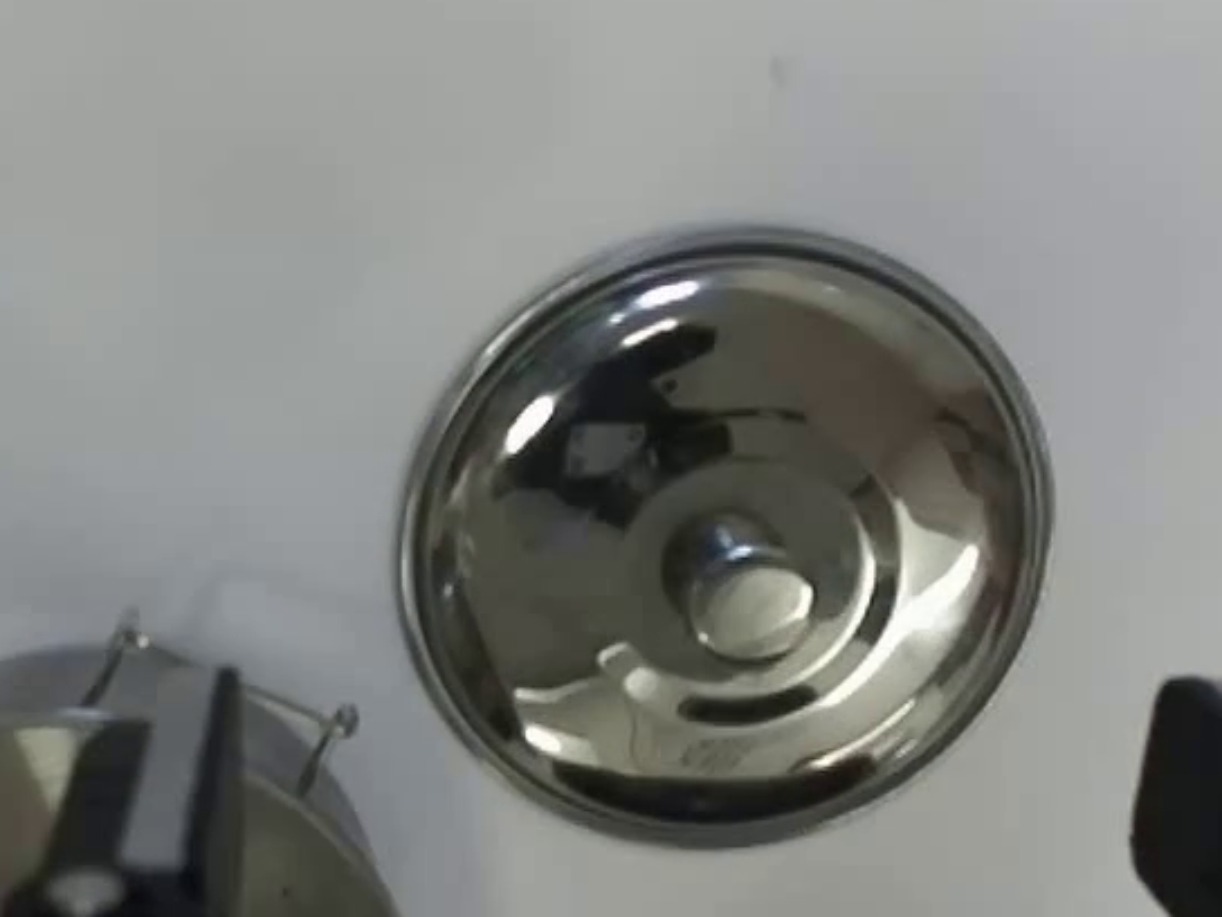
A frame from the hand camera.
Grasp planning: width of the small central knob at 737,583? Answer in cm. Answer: ~1.8 cm.
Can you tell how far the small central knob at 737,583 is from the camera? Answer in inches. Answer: ~9.7 in.
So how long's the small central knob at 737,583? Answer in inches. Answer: ~1.0 in.
